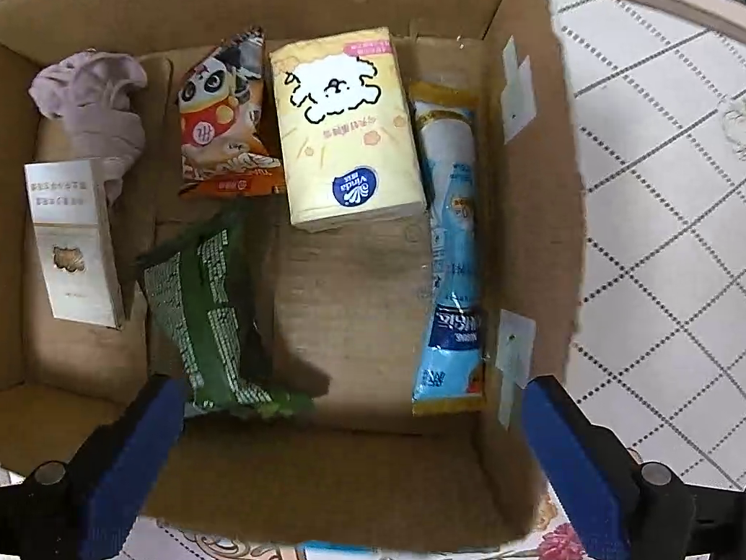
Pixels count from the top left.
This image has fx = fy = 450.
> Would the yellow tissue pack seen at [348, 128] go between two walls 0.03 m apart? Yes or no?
No.
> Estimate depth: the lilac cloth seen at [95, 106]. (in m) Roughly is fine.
Depth: 0.23 m.
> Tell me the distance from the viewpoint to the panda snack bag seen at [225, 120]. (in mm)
The depth is 217 mm.
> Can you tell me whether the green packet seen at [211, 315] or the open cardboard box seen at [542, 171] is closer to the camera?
The open cardboard box, by the look of it.
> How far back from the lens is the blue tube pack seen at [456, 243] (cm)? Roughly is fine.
About 22 cm.
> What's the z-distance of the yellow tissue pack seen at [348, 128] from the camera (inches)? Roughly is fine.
Approximately 8 in.
